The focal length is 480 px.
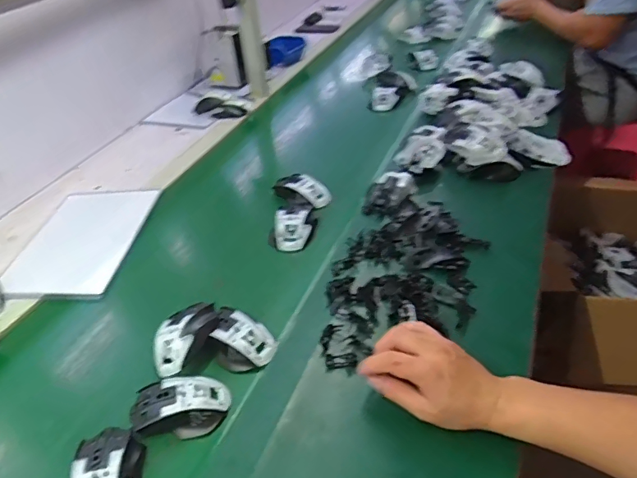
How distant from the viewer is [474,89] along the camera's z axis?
41.43 inches

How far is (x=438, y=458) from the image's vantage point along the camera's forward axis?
1.726 feet

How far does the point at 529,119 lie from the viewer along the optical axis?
3.430ft

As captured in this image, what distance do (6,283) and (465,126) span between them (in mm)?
851

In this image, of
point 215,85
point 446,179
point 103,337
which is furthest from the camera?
point 215,85

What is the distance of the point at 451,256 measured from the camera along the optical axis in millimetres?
746

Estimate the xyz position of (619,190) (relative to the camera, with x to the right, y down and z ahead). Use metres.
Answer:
(0.726, -0.118, 1.240)

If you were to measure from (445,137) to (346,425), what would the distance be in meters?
0.63

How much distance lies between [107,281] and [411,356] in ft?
1.65

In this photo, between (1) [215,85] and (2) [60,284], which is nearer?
(2) [60,284]

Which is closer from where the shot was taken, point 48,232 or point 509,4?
point 48,232

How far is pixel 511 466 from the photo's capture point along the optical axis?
1.690 ft

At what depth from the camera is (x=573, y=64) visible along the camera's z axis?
1.37m

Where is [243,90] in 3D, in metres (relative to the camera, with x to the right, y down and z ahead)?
(-0.210, -0.411, 1.333)

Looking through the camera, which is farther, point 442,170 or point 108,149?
point 108,149

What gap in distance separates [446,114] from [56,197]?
2.751ft

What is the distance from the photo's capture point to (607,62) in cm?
131.2

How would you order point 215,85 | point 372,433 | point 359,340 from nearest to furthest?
1. point 372,433
2. point 359,340
3. point 215,85

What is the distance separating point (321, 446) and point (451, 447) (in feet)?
0.46

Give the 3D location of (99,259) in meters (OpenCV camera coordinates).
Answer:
(-0.366, 0.035, 0.785)

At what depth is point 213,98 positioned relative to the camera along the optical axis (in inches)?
45.93

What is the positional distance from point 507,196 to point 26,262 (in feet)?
2.71

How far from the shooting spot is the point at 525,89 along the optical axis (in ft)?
3.75
